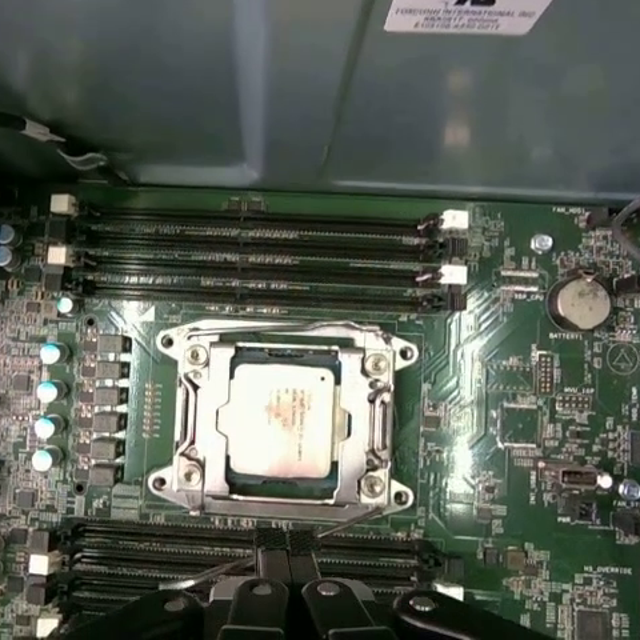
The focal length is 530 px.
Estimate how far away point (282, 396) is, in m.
0.200
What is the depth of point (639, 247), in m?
0.208
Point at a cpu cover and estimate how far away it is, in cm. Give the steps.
Pixel: (198, 399)
Edge pixels: (176, 415), (391, 423)
Span in pixels = √((391 - 176)² + (423 - 415)²) = 215 px
Physical span ≈ 8.2 cm
Distance from the camera = focal length × physical span / span in pixels = 530 × 8.2 / 215 = 20.2 cm
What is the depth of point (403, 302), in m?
0.205
